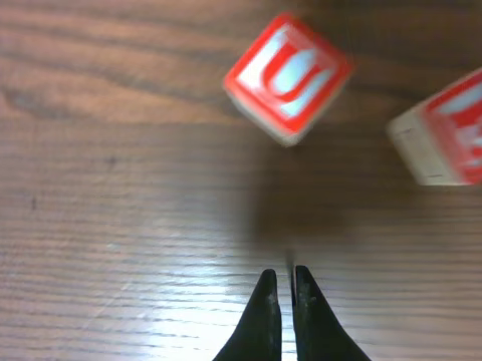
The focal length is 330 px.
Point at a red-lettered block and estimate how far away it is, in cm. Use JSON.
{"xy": [288, 75], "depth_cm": 10.4}
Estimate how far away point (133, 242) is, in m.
0.135
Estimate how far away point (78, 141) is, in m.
0.137
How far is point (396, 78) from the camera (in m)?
0.134
